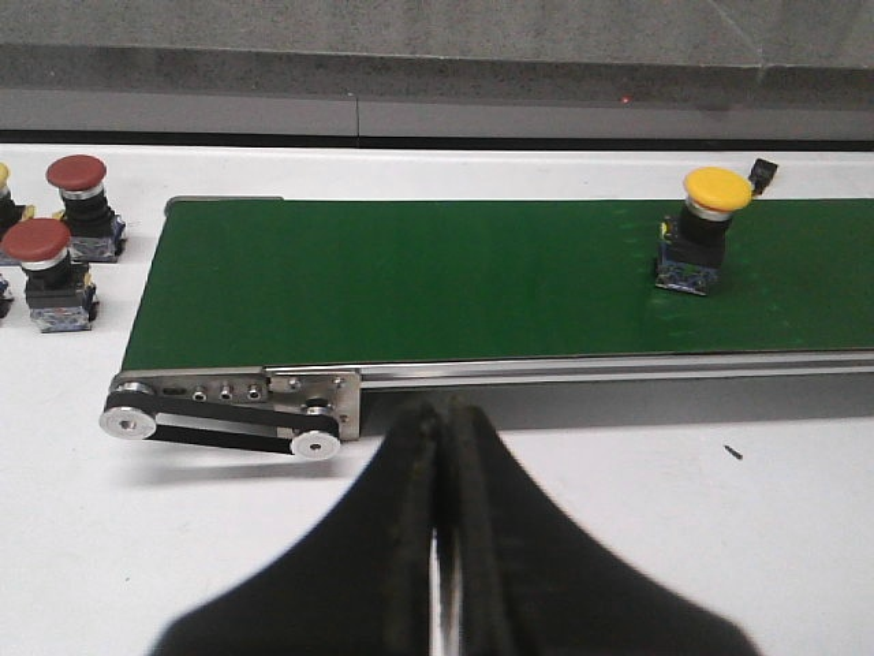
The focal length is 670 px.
[request] how far forward must the claw go to be level with the yellow button at x=714, y=187
[inches] Number only.
[reply] 12.3
[request] is the yellow button at x=714, y=187 left of the jaws
Write 1 for yes and 0 for no.
[reply] 0
[request] Distance between end-effector fingertips and the green conveyor belt? [inches] Number only.
[reply] 12.8
